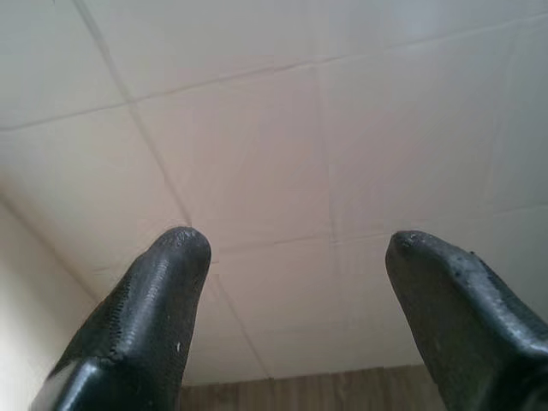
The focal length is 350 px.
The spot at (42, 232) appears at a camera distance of 18.5 inches.
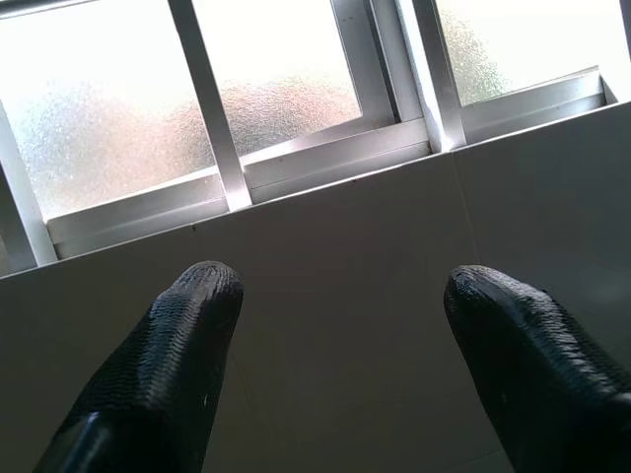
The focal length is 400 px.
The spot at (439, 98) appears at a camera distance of 13.7 inches.
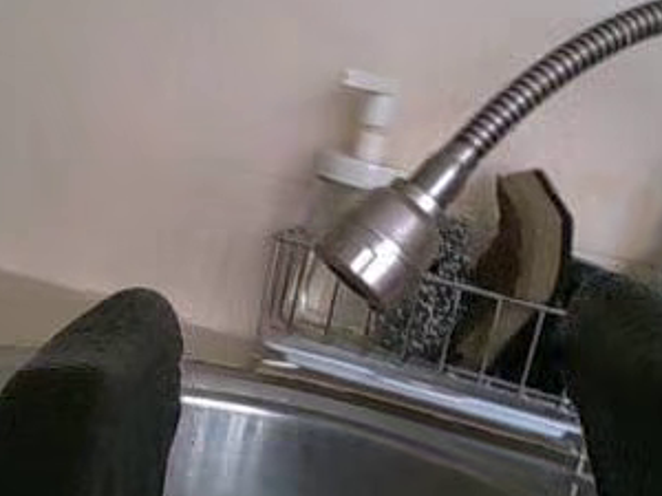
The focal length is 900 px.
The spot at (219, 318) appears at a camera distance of 24.2 inches.
